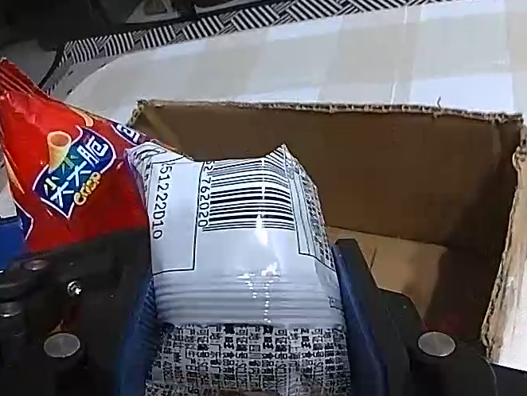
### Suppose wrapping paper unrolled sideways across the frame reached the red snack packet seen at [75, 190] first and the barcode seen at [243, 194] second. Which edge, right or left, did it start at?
left

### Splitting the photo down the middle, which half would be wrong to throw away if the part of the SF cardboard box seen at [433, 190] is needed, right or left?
right

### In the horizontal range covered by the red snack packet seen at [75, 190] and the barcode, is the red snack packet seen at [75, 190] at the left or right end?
left

